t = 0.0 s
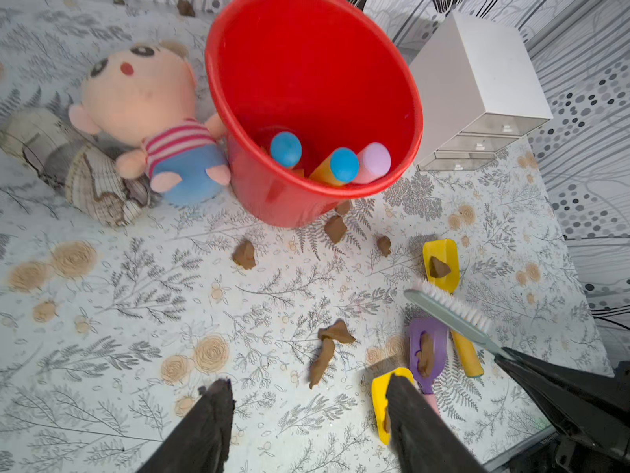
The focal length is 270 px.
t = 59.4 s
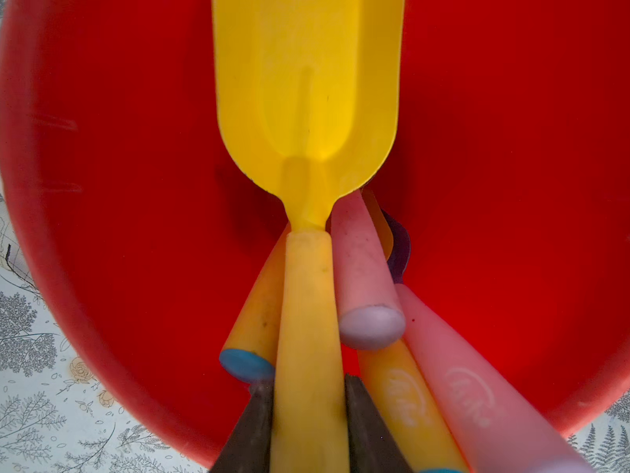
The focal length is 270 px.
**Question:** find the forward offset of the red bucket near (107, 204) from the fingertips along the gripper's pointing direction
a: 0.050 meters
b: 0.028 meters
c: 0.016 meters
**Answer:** b: 0.028 meters

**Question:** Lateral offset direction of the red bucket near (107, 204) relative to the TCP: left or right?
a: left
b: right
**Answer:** a: left

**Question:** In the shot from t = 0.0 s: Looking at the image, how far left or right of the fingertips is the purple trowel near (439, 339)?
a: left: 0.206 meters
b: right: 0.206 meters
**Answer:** b: right: 0.206 meters

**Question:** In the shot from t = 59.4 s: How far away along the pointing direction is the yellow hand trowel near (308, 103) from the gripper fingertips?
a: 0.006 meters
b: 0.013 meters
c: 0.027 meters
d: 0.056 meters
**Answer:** d: 0.056 meters

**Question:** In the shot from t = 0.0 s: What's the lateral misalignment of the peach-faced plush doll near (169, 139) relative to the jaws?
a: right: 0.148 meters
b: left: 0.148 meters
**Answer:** b: left: 0.148 meters

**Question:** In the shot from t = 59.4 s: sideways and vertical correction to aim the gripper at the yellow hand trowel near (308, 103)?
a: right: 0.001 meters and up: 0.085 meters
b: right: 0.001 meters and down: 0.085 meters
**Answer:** a: right: 0.001 meters and up: 0.085 meters

